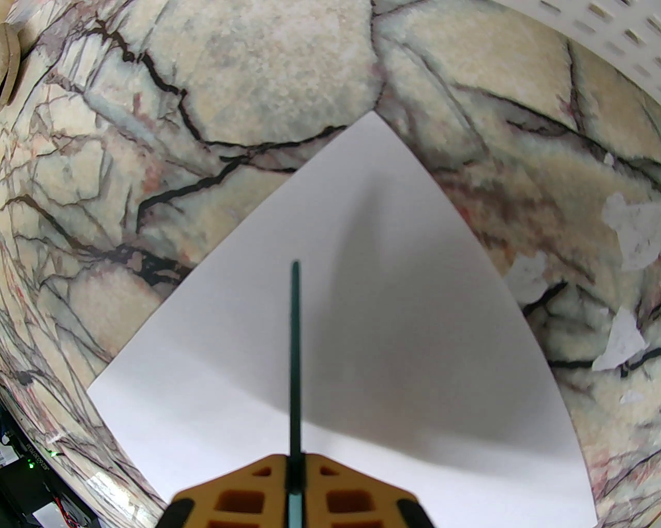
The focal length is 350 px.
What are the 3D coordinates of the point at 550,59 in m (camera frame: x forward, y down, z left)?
(0.072, -0.061, -0.069)

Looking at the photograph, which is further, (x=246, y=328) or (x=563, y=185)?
(x=246, y=328)

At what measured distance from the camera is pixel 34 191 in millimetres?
149

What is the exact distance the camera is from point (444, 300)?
9.3 cm

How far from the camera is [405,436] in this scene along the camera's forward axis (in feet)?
0.329

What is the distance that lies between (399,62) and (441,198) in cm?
4.2

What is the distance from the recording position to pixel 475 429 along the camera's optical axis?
9.3 cm

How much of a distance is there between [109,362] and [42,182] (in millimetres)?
116

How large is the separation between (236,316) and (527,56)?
0.126m

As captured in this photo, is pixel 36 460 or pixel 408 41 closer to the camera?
pixel 408 41

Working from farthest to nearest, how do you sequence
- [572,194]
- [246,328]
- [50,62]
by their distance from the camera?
[50,62] > [246,328] > [572,194]

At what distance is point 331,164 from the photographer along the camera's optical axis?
9.6cm

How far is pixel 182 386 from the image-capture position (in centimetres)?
12.4

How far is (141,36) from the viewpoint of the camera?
111 mm

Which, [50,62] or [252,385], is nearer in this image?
[252,385]

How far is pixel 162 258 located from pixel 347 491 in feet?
0.333

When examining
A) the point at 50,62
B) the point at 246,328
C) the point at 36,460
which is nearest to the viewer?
the point at 246,328

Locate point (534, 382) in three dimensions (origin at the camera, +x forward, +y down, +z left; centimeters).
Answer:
(8.6, 3.5, -6.3)

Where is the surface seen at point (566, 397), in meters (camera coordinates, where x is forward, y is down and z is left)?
(0.083, 0.042, -0.077)

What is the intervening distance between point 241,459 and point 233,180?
107mm

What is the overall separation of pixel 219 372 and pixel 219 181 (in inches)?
2.65

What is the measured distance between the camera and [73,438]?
17.3 cm

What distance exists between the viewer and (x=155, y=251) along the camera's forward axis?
4.73 inches
